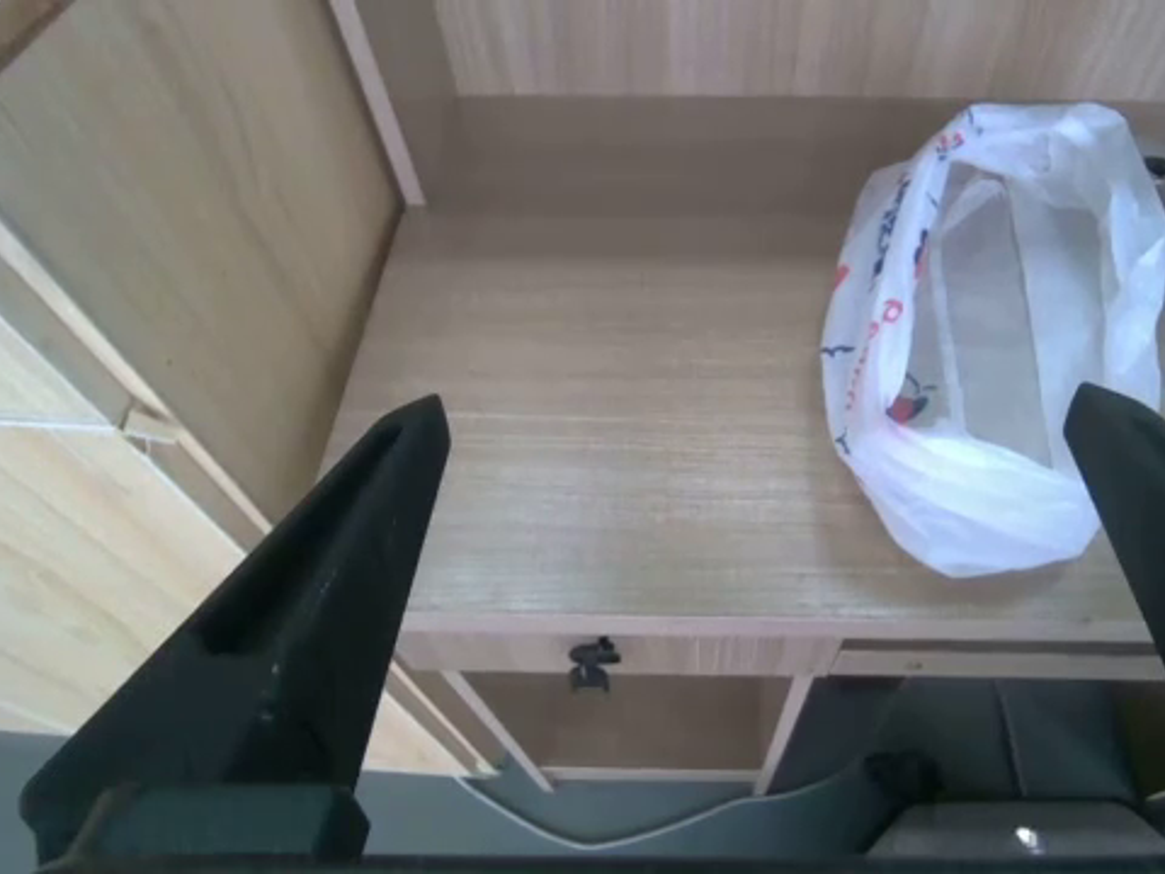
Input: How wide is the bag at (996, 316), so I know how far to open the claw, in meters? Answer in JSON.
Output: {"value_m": 0.196}
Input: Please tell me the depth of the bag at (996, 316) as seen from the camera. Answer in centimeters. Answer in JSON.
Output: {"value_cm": 54.7}
